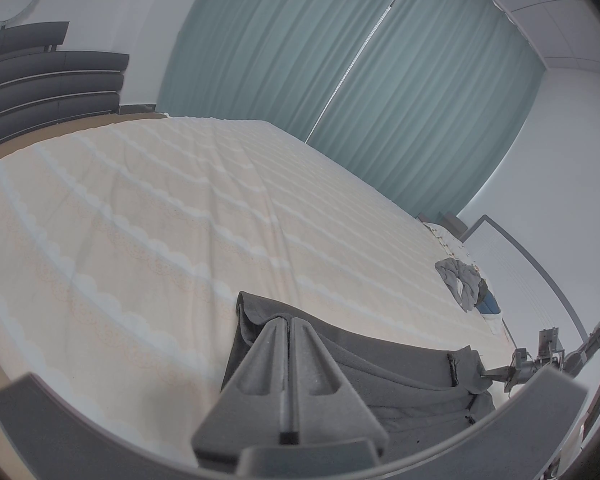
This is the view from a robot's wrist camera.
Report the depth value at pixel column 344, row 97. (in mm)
1223 millimeters
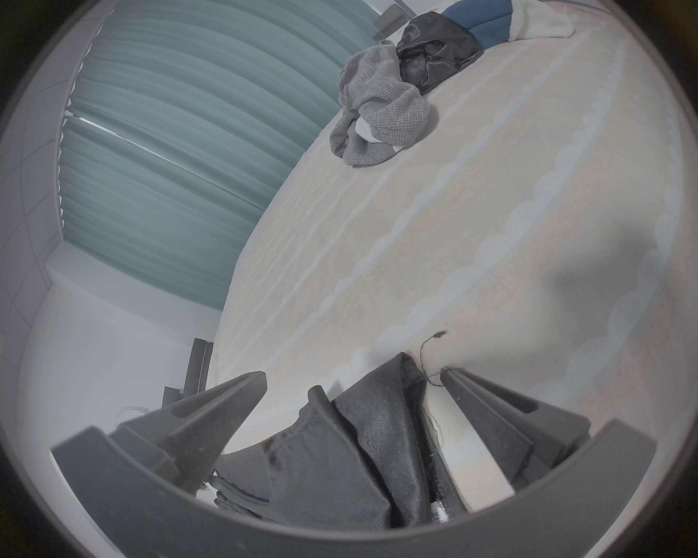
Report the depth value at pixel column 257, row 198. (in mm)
1338 millimeters
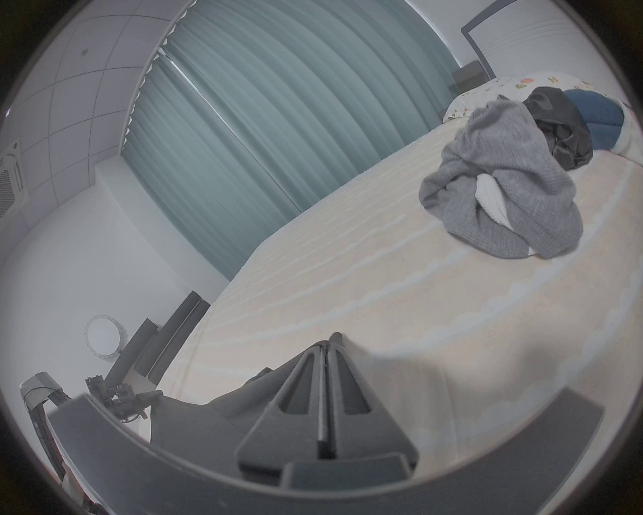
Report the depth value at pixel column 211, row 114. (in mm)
1084 millimeters
